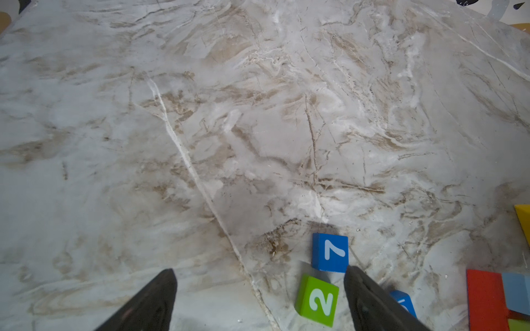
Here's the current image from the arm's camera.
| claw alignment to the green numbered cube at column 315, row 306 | 2 inches right; 3 inches down |
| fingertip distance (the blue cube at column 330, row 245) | 4 inches |
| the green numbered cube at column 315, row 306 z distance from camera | 6 inches |
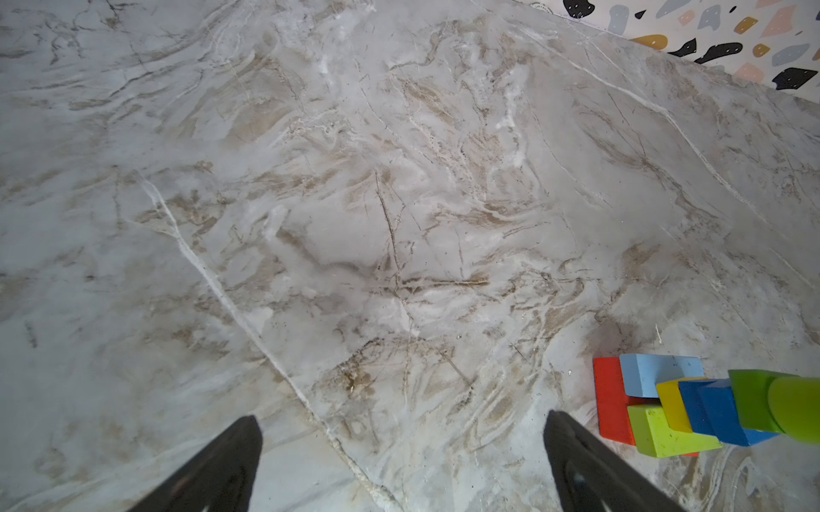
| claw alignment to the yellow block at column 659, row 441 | 7 inches right; 4 inches down |
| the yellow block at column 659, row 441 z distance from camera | 8 inches |
